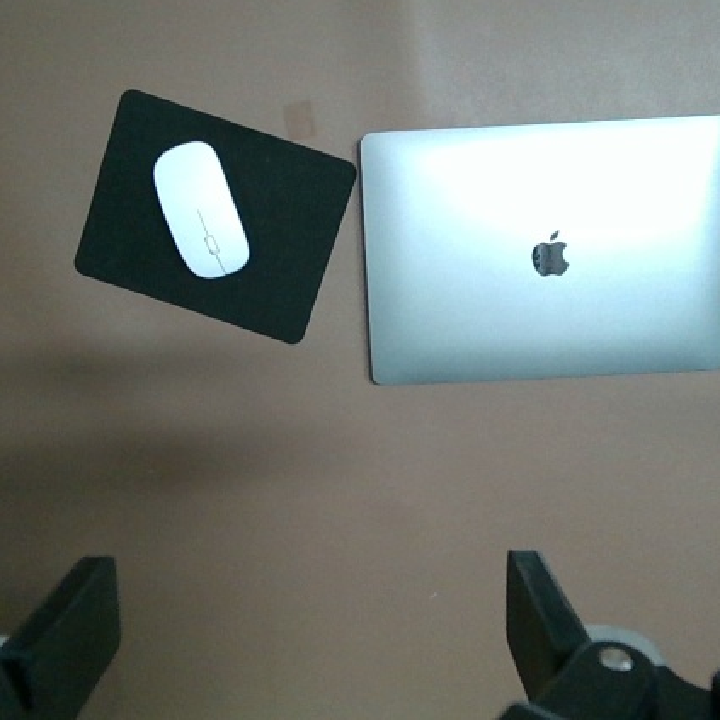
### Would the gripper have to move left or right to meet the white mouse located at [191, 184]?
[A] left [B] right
[A] left

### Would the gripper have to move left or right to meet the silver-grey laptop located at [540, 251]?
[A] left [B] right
[B] right

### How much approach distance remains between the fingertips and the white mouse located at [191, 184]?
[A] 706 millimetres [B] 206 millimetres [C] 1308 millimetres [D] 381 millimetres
[D] 381 millimetres

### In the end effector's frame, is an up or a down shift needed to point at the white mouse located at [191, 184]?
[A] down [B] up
[B] up

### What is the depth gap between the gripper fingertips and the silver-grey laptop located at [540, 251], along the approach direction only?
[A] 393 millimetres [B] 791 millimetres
[A] 393 millimetres

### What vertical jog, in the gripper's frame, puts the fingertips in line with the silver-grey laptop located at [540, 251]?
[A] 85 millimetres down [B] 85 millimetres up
[B] 85 millimetres up

